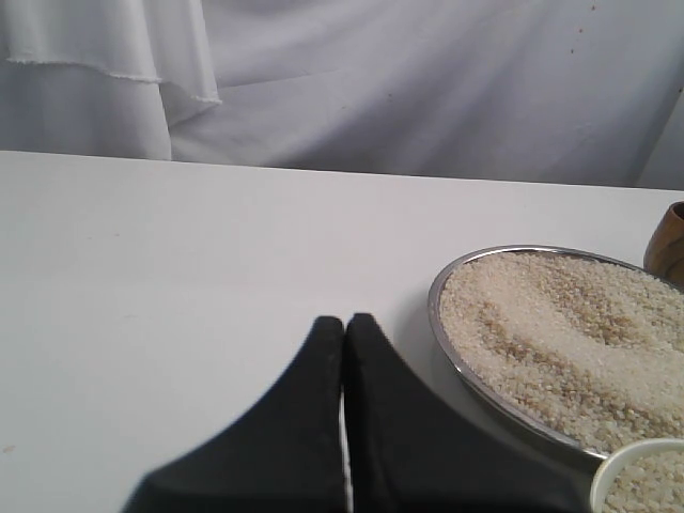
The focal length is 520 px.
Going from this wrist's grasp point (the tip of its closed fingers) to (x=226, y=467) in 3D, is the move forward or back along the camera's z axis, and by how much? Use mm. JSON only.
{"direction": "back", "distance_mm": 60}

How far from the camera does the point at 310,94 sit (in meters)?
0.79

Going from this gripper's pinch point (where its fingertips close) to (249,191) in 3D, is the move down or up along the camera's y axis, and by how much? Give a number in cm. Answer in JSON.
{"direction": "up", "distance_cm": 8.0}

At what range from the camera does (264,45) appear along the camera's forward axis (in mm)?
736

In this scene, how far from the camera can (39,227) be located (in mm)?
521

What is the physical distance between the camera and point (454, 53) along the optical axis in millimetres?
805

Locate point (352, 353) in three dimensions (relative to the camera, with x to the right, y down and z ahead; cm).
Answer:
(0.2, 2.3, 9.9)

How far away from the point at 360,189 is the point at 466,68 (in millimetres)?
323

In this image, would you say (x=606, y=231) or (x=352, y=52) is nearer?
(x=606, y=231)

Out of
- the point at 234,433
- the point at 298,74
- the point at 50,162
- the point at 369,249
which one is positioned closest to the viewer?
the point at 234,433

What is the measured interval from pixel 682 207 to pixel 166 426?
46.3 centimetres

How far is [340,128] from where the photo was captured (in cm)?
83.9

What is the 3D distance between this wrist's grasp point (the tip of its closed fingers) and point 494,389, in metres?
0.25

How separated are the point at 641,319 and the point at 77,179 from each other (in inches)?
23.16

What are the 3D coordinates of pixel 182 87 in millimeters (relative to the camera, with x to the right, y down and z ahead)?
(-208, -193, 699)

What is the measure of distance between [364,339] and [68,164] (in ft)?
2.12

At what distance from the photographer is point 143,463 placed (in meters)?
0.32

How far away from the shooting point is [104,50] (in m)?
0.65

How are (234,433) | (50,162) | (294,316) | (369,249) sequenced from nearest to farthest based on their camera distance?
(234,433) → (294,316) → (369,249) → (50,162)

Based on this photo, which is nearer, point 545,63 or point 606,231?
point 606,231

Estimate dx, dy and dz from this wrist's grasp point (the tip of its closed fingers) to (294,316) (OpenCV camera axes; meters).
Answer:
(-0.039, 0.037, 0.312)

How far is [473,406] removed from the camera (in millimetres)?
368

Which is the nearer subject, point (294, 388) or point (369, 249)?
point (294, 388)

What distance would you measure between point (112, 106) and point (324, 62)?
297 millimetres

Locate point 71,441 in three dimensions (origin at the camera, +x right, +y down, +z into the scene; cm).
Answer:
(-16.6, 12.9, 32.7)

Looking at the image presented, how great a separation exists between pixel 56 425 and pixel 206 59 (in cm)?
48.2

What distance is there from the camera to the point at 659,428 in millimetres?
328
